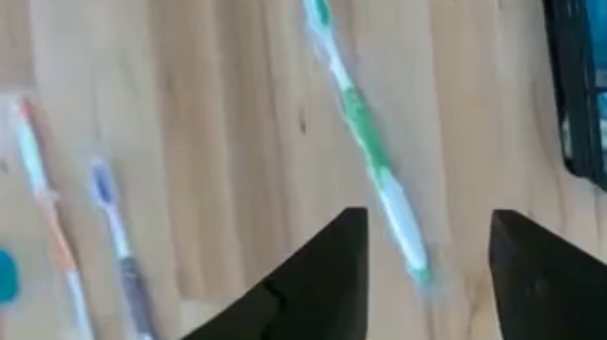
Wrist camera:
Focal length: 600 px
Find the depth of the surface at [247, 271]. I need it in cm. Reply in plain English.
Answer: Close to 37.8 cm.
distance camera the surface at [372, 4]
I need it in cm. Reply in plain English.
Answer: 33.7 cm from the camera.
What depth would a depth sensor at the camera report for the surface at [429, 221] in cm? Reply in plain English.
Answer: Approximately 33.9 cm.
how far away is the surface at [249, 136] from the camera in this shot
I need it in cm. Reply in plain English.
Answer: It's about 36.9 cm away.
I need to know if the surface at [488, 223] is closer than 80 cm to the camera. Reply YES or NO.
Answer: YES
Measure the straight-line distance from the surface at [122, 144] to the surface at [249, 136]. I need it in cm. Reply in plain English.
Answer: 8.7 cm or so.
